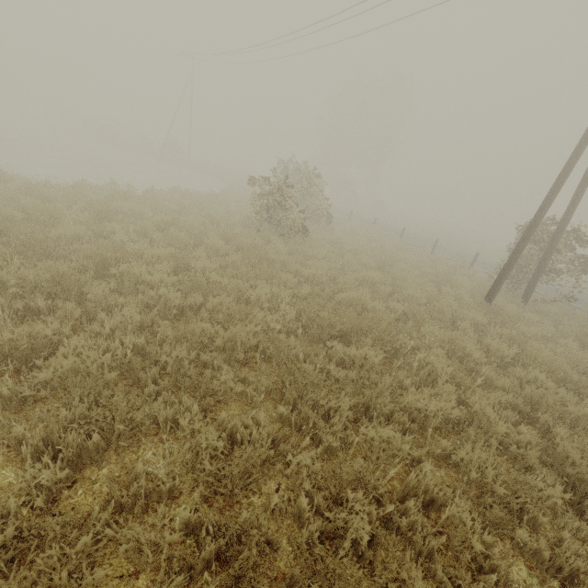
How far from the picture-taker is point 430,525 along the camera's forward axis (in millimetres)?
2785

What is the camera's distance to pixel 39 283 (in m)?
4.58

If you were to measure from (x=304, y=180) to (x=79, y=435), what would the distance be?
16.0 metres

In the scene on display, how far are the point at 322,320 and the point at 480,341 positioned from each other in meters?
4.60

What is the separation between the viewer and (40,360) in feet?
10.8

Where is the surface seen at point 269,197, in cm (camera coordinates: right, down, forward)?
(-92, -365, 1116)

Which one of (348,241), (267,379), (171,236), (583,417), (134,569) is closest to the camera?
(134,569)

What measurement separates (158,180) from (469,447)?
25.4 meters

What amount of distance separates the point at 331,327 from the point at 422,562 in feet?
11.6

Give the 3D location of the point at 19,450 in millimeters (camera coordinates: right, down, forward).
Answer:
(-2538, 1450, 2721)

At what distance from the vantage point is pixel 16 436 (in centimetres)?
268

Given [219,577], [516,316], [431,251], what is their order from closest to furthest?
1. [219,577]
2. [516,316]
3. [431,251]

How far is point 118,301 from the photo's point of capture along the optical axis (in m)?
4.86

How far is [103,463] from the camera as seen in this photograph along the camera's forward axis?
8.61 feet

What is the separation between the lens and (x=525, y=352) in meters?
6.59

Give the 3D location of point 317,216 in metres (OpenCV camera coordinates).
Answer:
(1.35, -4.47, 16.94)

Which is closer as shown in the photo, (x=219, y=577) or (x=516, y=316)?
(x=219, y=577)

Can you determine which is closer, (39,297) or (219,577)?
(219,577)

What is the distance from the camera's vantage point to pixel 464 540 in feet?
9.83

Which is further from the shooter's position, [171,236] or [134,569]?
[171,236]

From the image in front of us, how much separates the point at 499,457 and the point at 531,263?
10707mm

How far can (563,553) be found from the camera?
2779 millimetres

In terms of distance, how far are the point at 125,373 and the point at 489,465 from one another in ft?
14.1
